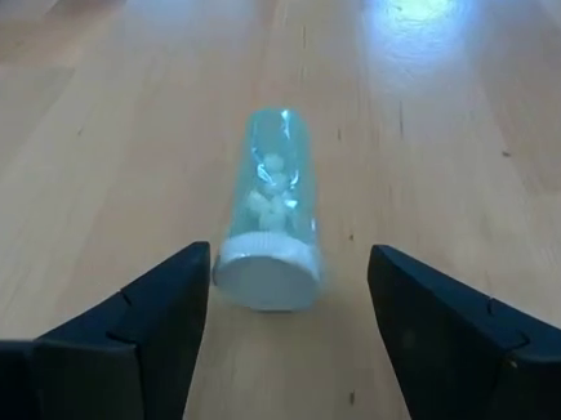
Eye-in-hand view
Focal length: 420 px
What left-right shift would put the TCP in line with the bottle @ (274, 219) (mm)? left by 5 mm
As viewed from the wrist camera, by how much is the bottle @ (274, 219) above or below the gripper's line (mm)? up by 12 mm
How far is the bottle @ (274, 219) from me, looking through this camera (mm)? 107 mm
